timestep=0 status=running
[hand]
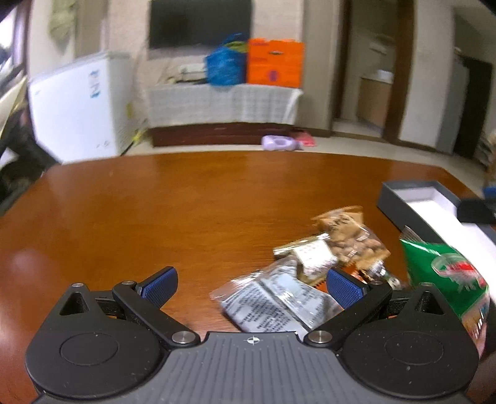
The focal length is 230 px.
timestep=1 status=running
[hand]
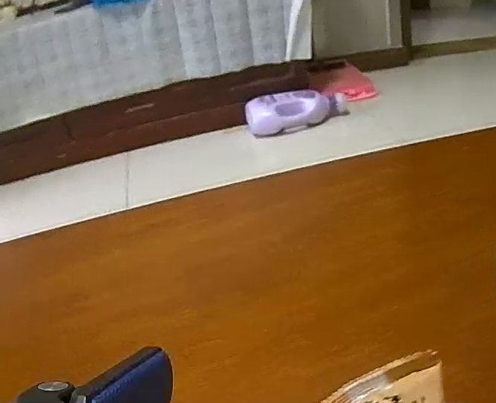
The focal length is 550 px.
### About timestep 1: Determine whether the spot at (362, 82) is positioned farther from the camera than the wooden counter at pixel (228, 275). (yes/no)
yes

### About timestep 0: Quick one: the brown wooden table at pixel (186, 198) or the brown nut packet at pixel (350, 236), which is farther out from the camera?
brown wooden table

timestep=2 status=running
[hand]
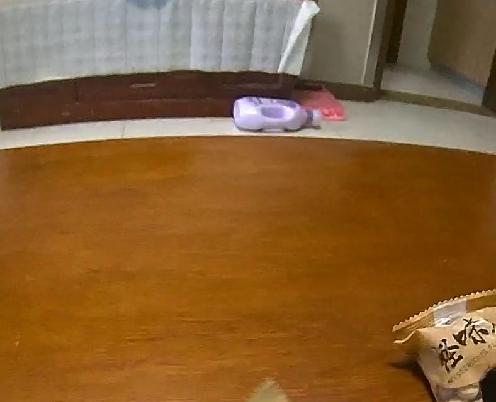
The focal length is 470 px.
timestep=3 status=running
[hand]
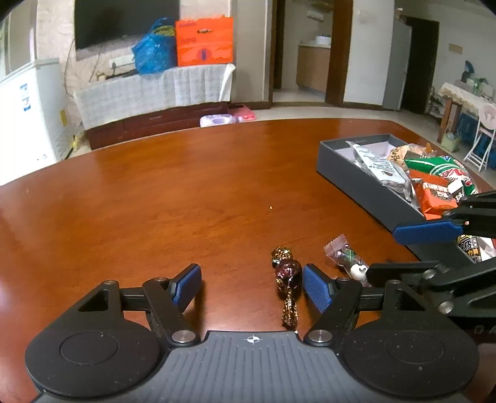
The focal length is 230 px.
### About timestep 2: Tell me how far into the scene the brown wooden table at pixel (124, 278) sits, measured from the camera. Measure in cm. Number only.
25.3

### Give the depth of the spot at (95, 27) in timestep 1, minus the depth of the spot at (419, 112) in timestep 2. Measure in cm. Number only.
-65.6

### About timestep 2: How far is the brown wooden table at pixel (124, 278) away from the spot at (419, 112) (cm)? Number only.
230.2

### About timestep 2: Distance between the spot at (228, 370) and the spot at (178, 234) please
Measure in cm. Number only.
11.3

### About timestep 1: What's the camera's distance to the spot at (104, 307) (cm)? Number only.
35.4

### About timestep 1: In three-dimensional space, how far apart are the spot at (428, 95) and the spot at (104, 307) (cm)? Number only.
176.1

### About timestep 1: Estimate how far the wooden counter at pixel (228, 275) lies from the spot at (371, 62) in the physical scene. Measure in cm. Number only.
205.7

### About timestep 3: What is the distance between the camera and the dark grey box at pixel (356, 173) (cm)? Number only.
23.1

